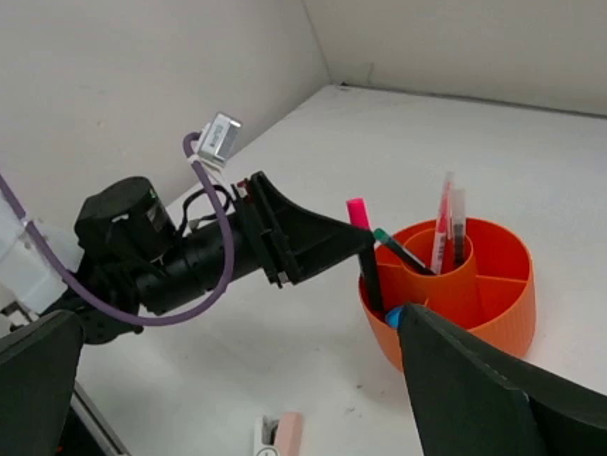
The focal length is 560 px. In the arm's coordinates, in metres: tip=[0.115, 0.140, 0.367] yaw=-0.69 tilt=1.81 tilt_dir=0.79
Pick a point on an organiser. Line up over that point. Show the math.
Organiser: pixel (486, 295)
Spot straight below the gripper: below the picture
Error right in the picture ≈ 0.112 m
Error up in the picture ≈ 0.252 m
Picture right, in the arm's axes = (cos(yaw), sin(yaw)) = (cos(-0.69), sin(-0.69)) = (0.771, -0.637)
Picture up, in the arm's axes = (-sin(yaw), cos(yaw)) = (0.637, 0.771)
Move = error right × picture right + error up × picture up = 0.112 × (0.771, -0.637) + 0.252 × (0.637, 0.771) = (0.247, 0.123) m
Target = tip + move = (0.115, 0.140) + (0.247, 0.123) = (0.362, 0.263) m
Distance to move = √(0.247² + 0.123²) = 0.276 m
Lined up to begin with (within 0.02 m)? 0.276 ≥ 0.02, so no
